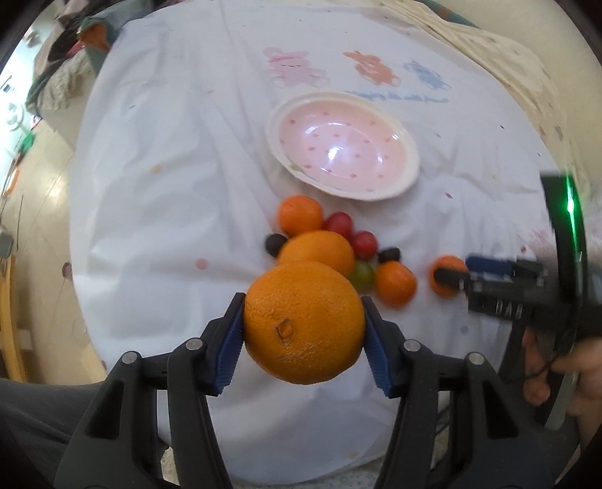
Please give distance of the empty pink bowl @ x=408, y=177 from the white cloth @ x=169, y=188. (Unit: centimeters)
It comes to 27.2 cm.
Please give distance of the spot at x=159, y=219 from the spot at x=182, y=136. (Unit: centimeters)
It comes to 11.3 cm.
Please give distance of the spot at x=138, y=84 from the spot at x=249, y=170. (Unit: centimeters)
It comes to 30.3 cm.
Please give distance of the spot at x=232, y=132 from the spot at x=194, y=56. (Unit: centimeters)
It comes to 26.2 cm.
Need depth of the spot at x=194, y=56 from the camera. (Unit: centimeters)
About 30.7 cm.
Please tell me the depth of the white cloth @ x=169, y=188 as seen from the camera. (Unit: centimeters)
The white cloth @ x=169, y=188 sits about 20.9 cm away.
